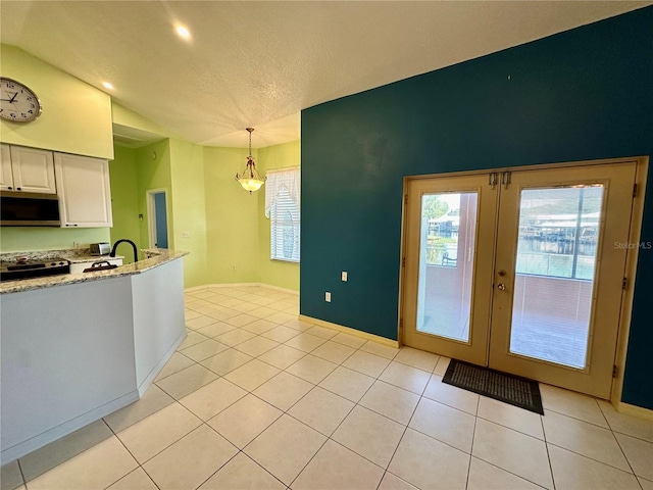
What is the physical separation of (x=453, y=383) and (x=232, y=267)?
4955 millimetres

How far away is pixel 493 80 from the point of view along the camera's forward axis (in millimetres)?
2504

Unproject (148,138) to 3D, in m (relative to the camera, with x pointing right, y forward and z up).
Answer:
(-3.38, 4.95, 2.03)

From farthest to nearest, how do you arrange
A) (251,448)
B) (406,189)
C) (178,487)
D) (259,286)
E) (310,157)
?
1. (259,286)
2. (310,157)
3. (406,189)
4. (251,448)
5. (178,487)

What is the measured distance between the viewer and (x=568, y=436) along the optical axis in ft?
6.25

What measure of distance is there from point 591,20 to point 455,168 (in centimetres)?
141

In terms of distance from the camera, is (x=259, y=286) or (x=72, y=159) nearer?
(x=72, y=159)

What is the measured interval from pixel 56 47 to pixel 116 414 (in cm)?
374

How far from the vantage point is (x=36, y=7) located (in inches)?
88.2

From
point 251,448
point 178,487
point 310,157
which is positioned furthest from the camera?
point 310,157

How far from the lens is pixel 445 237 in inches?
116

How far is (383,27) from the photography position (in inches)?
85.9

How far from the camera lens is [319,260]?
384cm

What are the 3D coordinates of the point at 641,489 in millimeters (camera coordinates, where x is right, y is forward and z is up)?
(1831, 1517, -1422)

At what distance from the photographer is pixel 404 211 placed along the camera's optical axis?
312 centimetres

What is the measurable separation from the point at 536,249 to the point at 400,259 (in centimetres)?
129

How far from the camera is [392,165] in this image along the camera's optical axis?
3102 mm

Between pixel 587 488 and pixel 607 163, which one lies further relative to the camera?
pixel 607 163

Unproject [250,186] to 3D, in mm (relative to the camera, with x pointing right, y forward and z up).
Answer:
(-1291, 4426, 996)

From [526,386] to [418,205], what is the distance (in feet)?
6.78

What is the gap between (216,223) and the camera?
19.1 ft

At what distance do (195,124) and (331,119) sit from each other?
7.91 ft
